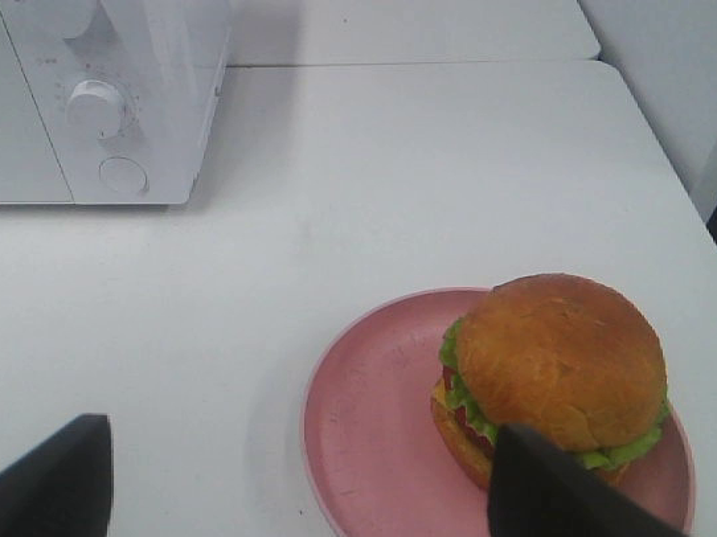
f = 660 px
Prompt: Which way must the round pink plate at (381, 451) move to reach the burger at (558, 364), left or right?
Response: right

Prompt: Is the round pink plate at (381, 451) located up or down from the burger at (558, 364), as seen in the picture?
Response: down

